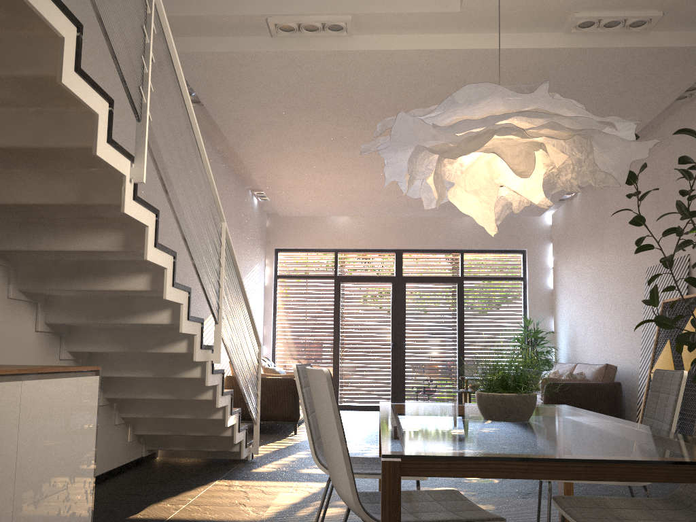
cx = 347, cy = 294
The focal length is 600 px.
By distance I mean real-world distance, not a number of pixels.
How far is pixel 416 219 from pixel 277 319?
3.12 m

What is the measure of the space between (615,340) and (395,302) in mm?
4024

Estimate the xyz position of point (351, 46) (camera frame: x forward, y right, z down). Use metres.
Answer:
(4.87, 0.03, -2.00)

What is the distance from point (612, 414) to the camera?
23.3 ft

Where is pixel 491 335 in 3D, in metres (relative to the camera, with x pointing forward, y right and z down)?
(10.78, 2.56, 0.74)

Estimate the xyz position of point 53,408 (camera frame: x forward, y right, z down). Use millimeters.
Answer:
(2672, -1308, 509)

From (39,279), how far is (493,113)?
261cm

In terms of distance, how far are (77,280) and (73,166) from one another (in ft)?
2.66

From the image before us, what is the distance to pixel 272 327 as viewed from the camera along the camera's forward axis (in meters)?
10.9

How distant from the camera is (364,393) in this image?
10787 millimetres

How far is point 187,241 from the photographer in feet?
11.4

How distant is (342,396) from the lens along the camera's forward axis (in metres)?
10.8

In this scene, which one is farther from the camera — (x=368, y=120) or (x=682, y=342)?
(x=368, y=120)

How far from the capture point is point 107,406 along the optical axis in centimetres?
458

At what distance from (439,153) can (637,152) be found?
2.66 ft

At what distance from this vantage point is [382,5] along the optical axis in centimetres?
456

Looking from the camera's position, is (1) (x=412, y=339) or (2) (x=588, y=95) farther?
(1) (x=412, y=339)

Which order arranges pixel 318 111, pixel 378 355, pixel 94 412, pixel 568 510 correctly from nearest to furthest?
pixel 568 510 → pixel 94 412 → pixel 318 111 → pixel 378 355

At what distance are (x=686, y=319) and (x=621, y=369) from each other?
1964mm

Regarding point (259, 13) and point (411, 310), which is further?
point (411, 310)

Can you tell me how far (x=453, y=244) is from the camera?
10.8 m

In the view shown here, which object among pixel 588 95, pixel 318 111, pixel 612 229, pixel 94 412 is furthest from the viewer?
pixel 612 229

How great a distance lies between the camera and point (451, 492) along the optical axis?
7.27 ft
